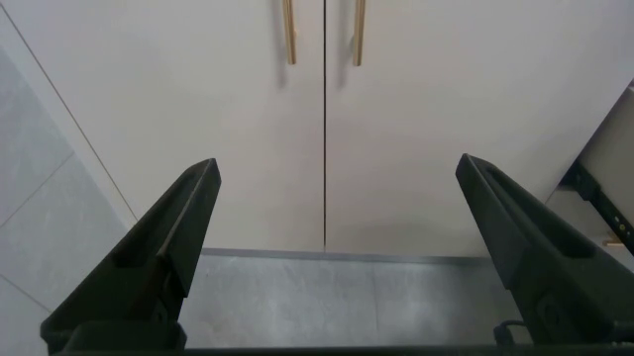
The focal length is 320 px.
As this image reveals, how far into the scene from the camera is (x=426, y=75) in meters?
0.40

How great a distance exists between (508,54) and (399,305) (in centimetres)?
55.1

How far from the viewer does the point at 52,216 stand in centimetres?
47.6

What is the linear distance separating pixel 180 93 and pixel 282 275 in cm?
50.0

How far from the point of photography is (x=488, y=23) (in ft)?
1.15

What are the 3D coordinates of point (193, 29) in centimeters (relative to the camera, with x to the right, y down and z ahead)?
(-14.1, -17.6, 36.3)

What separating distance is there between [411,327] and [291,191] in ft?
1.34

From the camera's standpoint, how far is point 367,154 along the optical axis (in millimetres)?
491

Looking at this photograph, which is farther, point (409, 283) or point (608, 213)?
point (409, 283)

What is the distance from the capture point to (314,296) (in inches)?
28.90

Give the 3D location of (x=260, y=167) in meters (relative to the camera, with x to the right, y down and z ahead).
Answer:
(-0.091, -0.024, 0.518)

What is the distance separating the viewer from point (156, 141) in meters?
0.48

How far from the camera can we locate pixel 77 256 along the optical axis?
0.52 m

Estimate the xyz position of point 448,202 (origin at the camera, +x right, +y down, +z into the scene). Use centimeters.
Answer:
(23.3, 3.5, 56.4)

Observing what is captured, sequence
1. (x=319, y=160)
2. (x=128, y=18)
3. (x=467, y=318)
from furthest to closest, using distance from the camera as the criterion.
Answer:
(x=467, y=318), (x=319, y=160), (x=128, y=18)

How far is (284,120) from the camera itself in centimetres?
45.1

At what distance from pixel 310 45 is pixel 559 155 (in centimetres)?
41.0

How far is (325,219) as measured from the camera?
0.61m

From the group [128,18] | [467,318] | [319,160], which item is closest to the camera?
[128,18]

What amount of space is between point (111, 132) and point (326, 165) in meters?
0.33

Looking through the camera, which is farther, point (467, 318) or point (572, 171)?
point (467, 318)

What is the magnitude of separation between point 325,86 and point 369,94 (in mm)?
59

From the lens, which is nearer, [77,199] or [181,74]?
[181,74]
